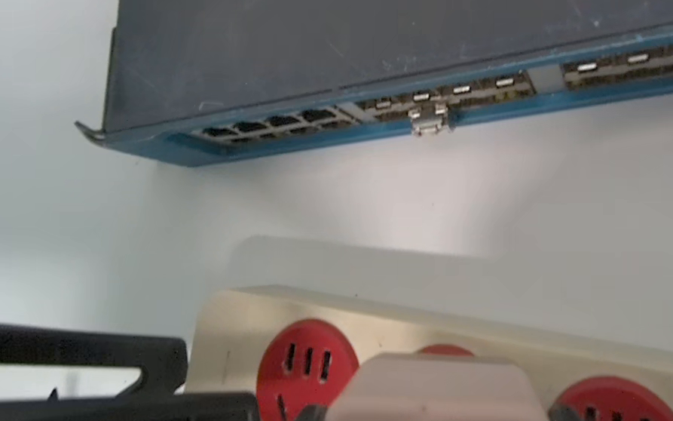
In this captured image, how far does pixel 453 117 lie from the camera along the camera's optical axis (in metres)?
0.176

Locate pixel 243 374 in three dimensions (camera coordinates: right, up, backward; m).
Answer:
(-0.028, -0.049, -0.184)

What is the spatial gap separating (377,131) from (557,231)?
0.243ft

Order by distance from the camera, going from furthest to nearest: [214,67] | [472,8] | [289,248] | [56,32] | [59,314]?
[56,32], [59,314], [289,248], [214,67], [472,8]

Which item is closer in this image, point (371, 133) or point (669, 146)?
point (669, 146)

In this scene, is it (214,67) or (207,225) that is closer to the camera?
(214,67)

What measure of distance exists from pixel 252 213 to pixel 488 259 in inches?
4.04

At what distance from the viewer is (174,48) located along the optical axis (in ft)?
0.646

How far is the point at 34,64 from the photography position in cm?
31.3

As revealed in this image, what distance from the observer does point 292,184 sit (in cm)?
21.7

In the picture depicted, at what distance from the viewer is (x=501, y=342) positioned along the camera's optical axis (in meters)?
0.142

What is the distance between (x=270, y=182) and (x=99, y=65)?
12.9 centimetres

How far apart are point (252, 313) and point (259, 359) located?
0.014 meters

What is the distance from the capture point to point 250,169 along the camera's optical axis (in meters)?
0.229

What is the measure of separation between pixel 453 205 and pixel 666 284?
0.073m

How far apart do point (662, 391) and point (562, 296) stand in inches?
1.72

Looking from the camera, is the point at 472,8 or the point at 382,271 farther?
the point at 382,271

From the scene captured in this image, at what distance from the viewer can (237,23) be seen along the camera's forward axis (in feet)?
0.602

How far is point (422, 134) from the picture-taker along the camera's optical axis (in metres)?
0.176

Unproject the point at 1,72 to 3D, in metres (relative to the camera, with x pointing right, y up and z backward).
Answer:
(-0.188, 0.077, -0.327)

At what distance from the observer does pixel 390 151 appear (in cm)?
19.6

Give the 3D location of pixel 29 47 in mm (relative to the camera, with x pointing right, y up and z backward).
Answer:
(-170, 89, -318)

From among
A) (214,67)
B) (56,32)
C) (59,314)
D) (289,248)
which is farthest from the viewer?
(56,32)
